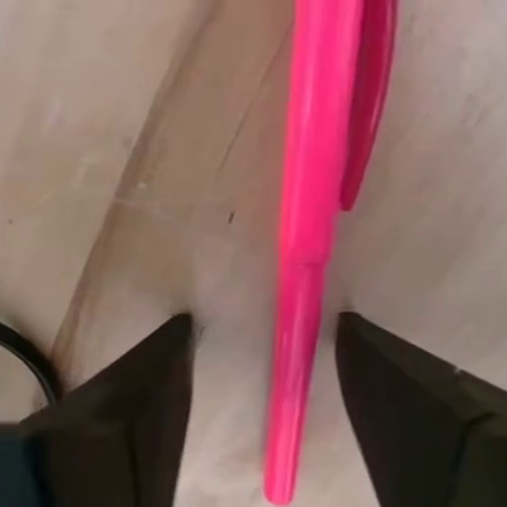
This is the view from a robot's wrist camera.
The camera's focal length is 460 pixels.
(1) Measure the sideways offset of the pink marker from the jaws. I need it in m.
Solution: 0.008 m right
(2) Per the end effector's camera, does it need to go up or down to point at the pink marker?
Solution: Up
